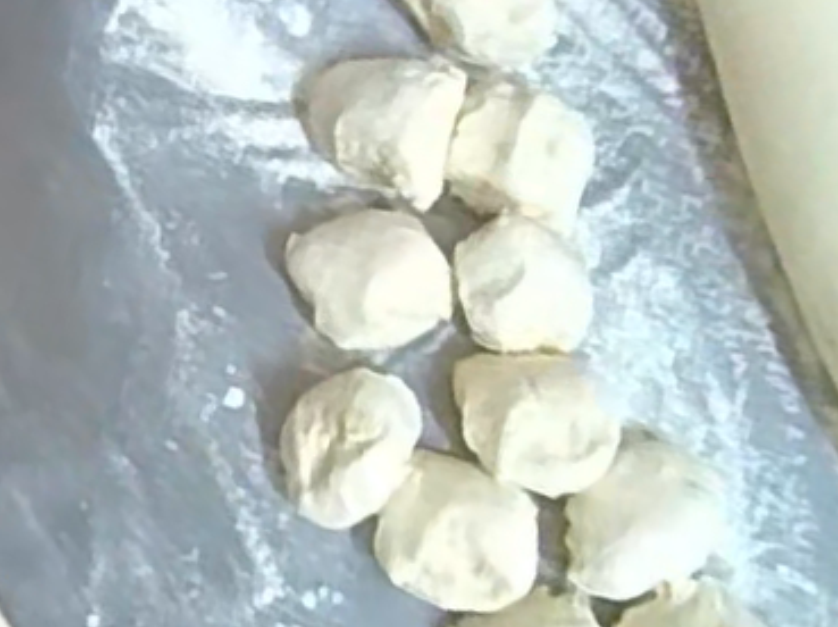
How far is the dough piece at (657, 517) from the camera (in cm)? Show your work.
Opposite edges: (638, 432), (638, 597)
Physical size ≈ 5.8 cm
Size in pixels = 597 − 432 = 165 px
Focal length ≈ 1310 px
Depth = focal length × physical size ÷ size in pixels = 1310 × 5.8 ÷ 165 = 46.0 cm
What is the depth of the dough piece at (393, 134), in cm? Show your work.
Opposite edges: (297, 99), (465, 99)
Physical size ≈ 6.2 cm
Size in pixels = 465 − 297 = 168 px
Depth = focal length × physical size ÷ size in pixels = 1310 × 6.2 ÷ 168 = 48.3 cm
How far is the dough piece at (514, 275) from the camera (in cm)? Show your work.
Opposite edges: (454, 283), (592, 284)
Physical size ≈ 4.9 cm
Size in pixels = √((592 − 454)² + (284 − 283)²) = 138 px
Depth = focal length × physical size ÷ size in pixels = 1310 × 4.9 ÷ 138 = 46.5 cm
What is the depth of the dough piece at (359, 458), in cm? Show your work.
Opposite edges: (352, 369), (351, 527)
Physical size ≈ 5.5 cm
Size in pixels = √((352 − 351)² + (527 − 369)²) = 158 px
Depth = focal length × physical size ÷ size in pixels = 1310 × 5.5 ÷ 158 = 45.6 cm
